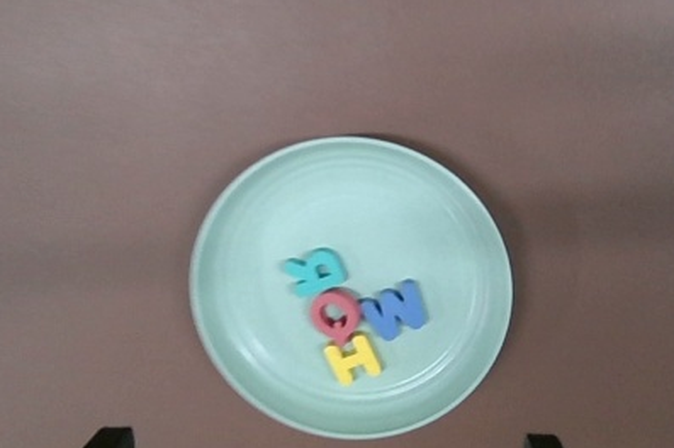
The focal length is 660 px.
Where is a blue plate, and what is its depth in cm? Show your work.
Location: (360, 197)
Edge pixels: (190, 287), (511, 287)
Apparent size = 511 - 190 = 321 px
Real size ~ 19.9 cm
Depth = focal length * real size / apparent size = 660 * 19.9 / 321 = 40.9 cm
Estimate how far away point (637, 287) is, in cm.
42.4
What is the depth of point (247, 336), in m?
0.436
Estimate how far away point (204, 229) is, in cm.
40.1
